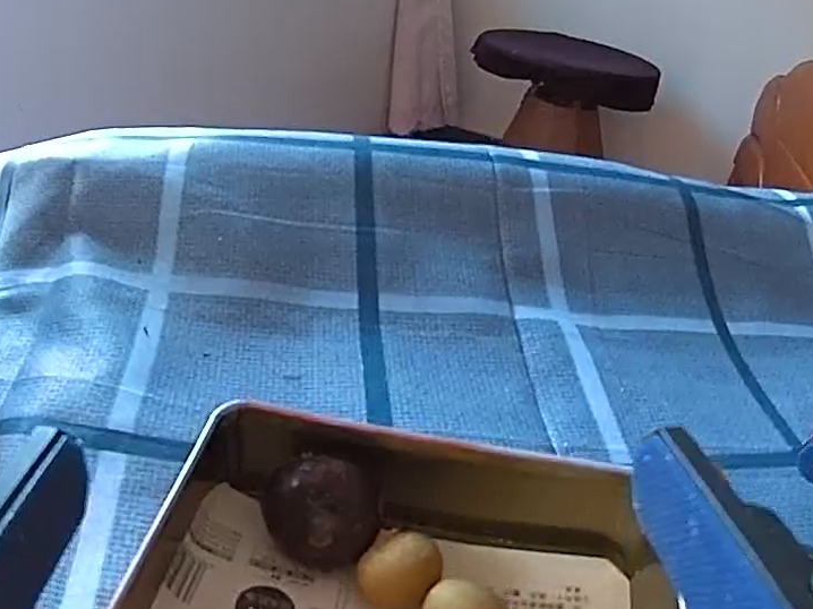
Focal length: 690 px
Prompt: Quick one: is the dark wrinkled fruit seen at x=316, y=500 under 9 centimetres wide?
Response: yes

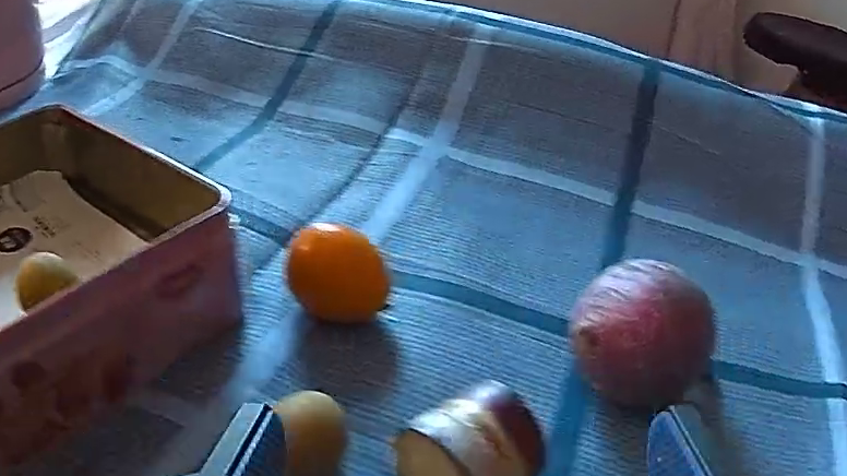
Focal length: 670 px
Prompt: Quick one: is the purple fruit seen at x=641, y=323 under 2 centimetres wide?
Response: no

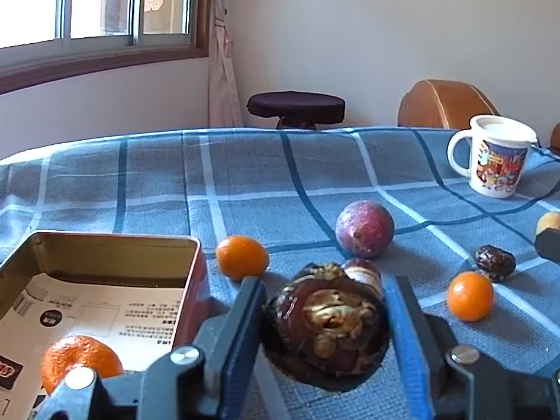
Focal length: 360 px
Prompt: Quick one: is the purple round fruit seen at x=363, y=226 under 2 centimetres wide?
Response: no

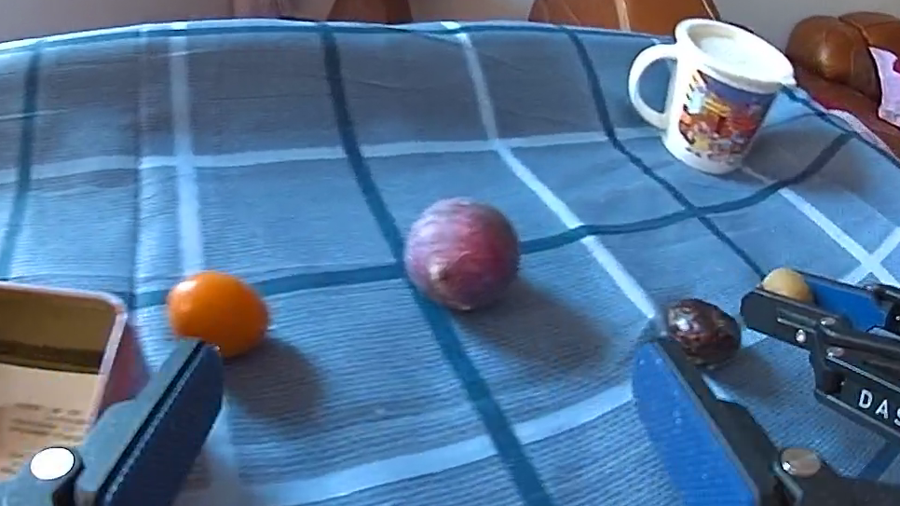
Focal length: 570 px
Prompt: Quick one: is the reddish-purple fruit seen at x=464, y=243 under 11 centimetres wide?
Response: yes

